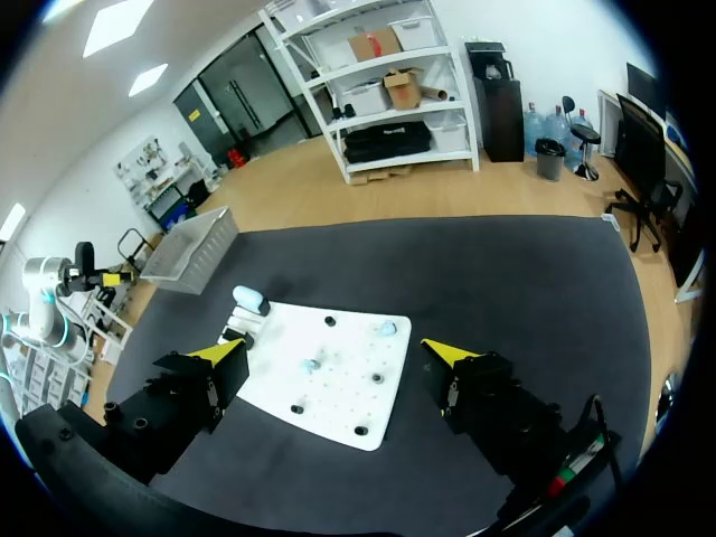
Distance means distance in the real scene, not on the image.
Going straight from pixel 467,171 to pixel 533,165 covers 2.1 feet.
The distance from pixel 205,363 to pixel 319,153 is 10.5 feet.
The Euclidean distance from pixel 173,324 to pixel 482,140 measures 7.9 feet.
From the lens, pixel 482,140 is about 5.5 feet away.
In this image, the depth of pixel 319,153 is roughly 9.5 feet.
